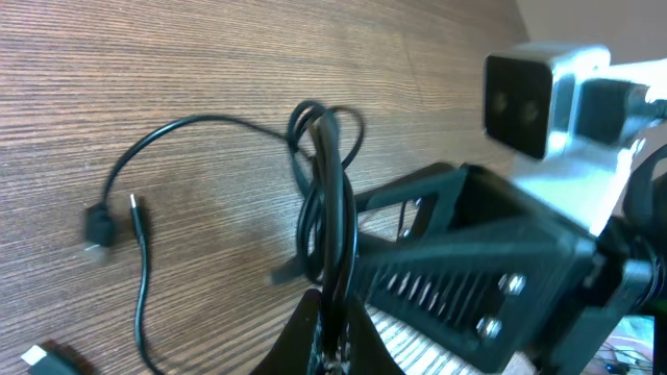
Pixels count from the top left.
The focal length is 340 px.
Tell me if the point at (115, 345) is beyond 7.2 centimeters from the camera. yes
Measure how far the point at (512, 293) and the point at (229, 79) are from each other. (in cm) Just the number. 21.9
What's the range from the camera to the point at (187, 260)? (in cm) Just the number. 19.7
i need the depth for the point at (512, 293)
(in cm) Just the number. 12.3
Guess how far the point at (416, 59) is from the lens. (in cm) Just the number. 40.6
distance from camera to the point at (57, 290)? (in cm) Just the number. 15.9
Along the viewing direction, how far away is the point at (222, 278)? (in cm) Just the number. 20.6
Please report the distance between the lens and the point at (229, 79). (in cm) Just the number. 24.4
